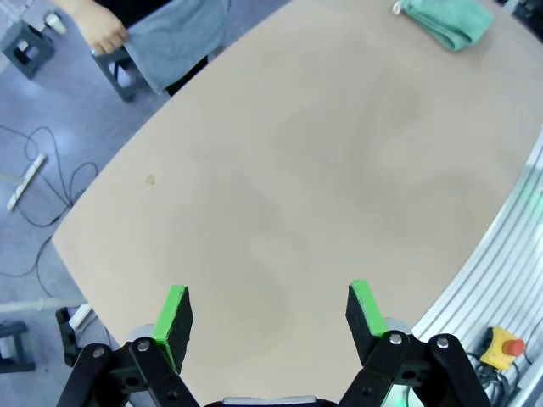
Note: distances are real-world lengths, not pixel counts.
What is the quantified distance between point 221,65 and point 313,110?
0.677ft

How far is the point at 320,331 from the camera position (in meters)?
0.45

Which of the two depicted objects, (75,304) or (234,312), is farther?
(75,304)

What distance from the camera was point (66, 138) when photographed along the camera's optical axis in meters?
1.60

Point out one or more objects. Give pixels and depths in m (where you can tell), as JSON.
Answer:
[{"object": "green towel", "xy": [445, 21], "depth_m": 0.496}, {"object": "blue-grey towel", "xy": [173, 42]}, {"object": "emergency stop button", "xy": [508, 348], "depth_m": 0.440}]

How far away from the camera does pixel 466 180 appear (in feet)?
1.52

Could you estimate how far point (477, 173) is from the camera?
1.514 ft

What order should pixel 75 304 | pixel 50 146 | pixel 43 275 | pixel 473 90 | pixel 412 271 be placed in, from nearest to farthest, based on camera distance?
pixel 412 271 → pixel 473 90 → pixel 75 304 → pixel 43 275 → pixel 50 146

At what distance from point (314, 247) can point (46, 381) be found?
1990 millimetres

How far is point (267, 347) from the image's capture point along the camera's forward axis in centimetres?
45.0

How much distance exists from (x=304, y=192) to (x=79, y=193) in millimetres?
1538

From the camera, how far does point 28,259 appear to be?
1.48 m

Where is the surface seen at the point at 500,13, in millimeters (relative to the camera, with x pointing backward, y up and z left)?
(-526, 519, -608)

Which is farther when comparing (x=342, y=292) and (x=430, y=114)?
(x=430, y=114)

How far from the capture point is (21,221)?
1.53 meters

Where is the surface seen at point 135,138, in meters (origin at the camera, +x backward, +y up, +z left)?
(-0.548, 0.136, 0.263)

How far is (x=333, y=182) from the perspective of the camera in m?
0.49

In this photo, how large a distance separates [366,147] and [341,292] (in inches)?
9.46
